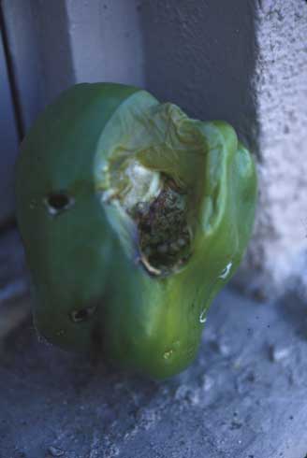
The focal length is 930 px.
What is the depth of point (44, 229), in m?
0.303
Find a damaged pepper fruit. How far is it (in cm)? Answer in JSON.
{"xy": [131, 223], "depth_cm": 30.5}
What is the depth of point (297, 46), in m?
0.352
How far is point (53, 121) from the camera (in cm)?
30.7
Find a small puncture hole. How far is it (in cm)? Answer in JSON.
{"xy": [58, 202], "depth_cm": 30.0}
